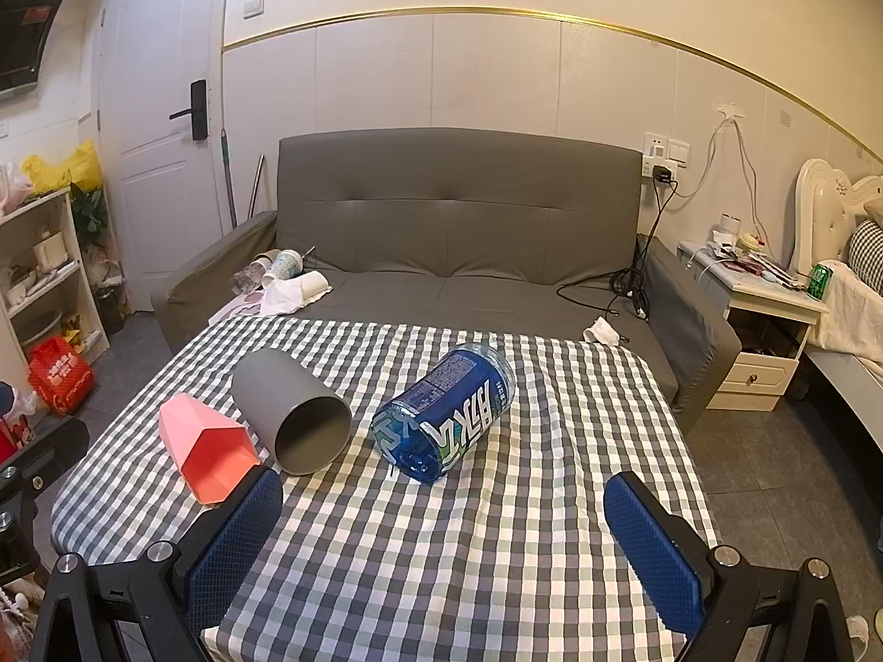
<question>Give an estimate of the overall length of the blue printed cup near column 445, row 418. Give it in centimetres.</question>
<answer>Around 12.2 cm, longest side.</answer>
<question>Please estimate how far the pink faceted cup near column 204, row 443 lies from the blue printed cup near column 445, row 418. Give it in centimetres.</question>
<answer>They're about 17.1 cm apart.</answer>
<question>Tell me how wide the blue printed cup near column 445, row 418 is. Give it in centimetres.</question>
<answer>Around 6.2 cm across.</answer>
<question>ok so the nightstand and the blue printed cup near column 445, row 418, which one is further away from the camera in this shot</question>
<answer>It would be the nightstand.</answer>
